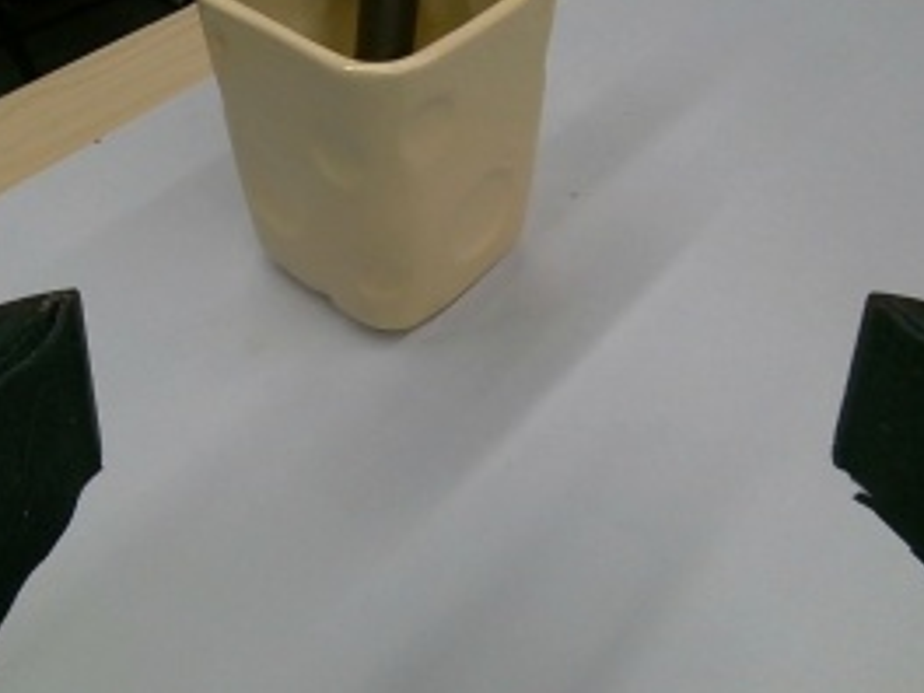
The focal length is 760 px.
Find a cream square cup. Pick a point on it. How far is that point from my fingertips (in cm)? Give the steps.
Where the fingertips would meet: pixel (480, 328), depth: about 11.2 cm
Cream square cup: pixel (383, 148), depth: about 19.7 cm
Forward = object depth - fingertip depth = 19.7 - 11.2 = 8.5 cm
Right of the fingertips: about -1.8 cm
Down from the fingertips: about -4.5 cm
Total distance = sqrt(forward^2 + right^2 + down^2) = sqrt(8.5^2 + (-1.8)^2 + (-4.5)^2) = 9.8 cm
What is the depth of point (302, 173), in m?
0.224
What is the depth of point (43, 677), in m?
0.201
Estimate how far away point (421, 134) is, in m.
0.198
